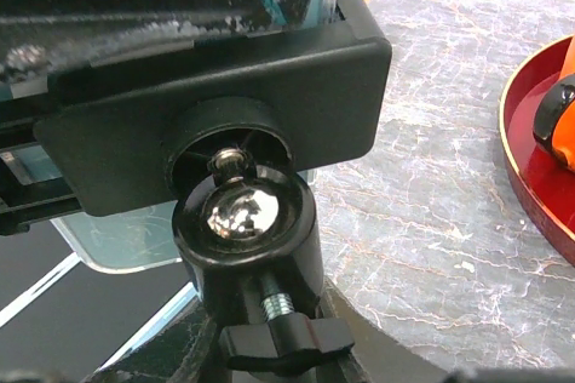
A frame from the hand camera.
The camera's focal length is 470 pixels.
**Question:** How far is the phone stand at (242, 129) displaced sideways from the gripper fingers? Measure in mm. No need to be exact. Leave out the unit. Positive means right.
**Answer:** -6

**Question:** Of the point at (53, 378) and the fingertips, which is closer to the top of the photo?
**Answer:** the fingertips

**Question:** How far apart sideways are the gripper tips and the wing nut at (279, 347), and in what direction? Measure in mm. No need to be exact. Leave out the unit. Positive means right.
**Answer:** 1

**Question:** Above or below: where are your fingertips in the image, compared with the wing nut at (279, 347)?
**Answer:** above

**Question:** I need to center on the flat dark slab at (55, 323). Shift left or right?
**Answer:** left

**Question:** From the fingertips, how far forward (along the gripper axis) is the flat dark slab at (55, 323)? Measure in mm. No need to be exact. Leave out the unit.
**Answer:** 48

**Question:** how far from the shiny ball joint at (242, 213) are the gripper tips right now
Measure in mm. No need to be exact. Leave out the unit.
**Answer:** 67

